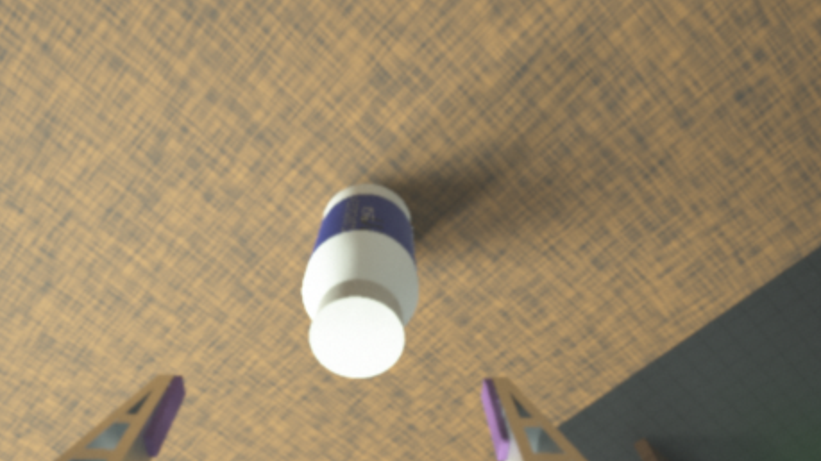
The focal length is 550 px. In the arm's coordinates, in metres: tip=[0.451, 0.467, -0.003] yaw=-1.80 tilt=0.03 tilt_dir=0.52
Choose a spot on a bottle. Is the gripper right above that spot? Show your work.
Bottle: pixel (362, 281)
Spot straight below the gripper: (341, 325)
Gap right in the picture ≈ 0.006 m
Gap up in the picture ≈ 0.011 m
Picture right, in the arm's axes = (cos(yaw), sin(yaw)) = (cos(-1.80), sin(-1.80)) = (-0.227, -0.974)
Picture up, in the arm's axes = (-sin(yaw), cos(yaw)) = (0.974, -0.227)
Move = gap right * picture right + gap up * picture up = 0.006 * (-0.227, -0.974) + 0.011 * (0.974, -0.227) = (0.009, -0.008) m
Goal = tip + move = (0.451, 0.467) + (0.009, -0.008) = (0.460, 0.459) m
Length of the move = sqrt(0.009^2 + (-0.008)^2) = 0.012 m
Lined up (within 0.02 m)? 0.012 < 0.02, so yes
